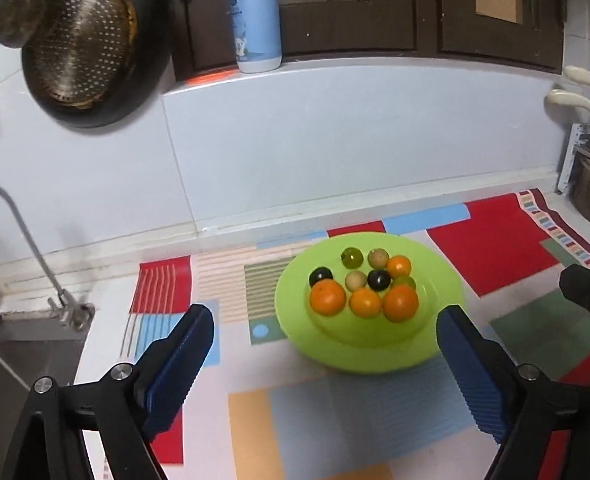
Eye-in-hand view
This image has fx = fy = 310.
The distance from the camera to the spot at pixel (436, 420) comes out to 22.7 cm.
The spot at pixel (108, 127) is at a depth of 33.4 cm.
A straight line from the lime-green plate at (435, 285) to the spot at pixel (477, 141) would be 26.4 cm long.
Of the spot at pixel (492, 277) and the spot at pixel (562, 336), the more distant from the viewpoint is the spot at pixel (492, 277).
